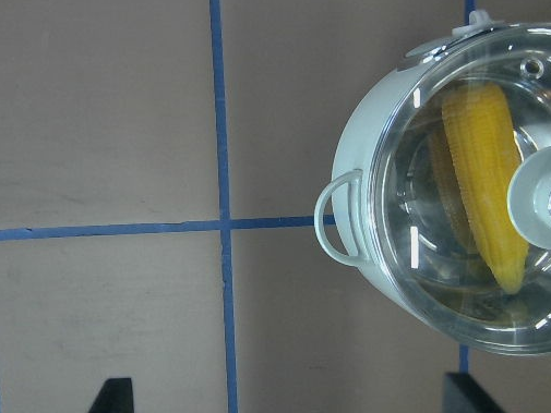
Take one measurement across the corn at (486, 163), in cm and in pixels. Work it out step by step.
True span ~ 18.3 cm
Opposite edges: (469, 84), (514, 293)
Span in pixels = sqrt((514 - 469)**2 + (293 - 84)**2) = 214 px
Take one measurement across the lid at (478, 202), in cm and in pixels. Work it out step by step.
True span ~ 23.7 cm
Opposite edges: (478, 31), (478, 345)
Span in pixels = 345 - 31 = 314 px
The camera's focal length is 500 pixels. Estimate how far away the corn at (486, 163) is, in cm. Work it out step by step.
Depth = focal length * true span / span in pixels = 500 * 18.3 / 214 = 42.8 cm
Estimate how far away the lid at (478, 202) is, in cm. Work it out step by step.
Depth = focal length * true span / span in pixels = 500 * 23.7 / 314 = 37.7 cm
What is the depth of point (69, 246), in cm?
49.3
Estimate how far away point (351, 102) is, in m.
0.486
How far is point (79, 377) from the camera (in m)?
0.508
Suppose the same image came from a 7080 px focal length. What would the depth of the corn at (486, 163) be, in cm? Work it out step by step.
Depth = focal length * true span / span in pixels = 7080 * 18.3 / 214 = 605.4 cm
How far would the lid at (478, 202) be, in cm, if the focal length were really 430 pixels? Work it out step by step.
Depth = focal length * true span / span in pixels = 430 * 23.7 / 314 = 32.5 cm
